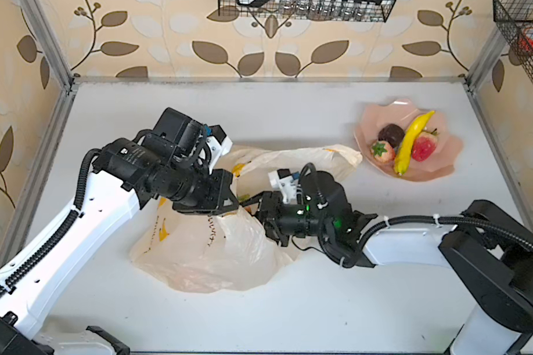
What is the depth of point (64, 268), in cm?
44.4
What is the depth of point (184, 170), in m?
0.63
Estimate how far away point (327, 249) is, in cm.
71.1
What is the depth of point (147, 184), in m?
0.53
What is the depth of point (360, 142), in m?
1.05
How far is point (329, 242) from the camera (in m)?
0.71
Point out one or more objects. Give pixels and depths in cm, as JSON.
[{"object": "pink wavy fruit plate", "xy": [370, 119], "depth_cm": 109.4}]
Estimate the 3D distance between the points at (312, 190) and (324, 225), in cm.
6.3
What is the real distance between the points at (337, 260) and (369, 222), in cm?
8.2
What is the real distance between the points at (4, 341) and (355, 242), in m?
0.48
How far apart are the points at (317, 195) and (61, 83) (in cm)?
89.6
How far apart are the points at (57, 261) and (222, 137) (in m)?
0.34
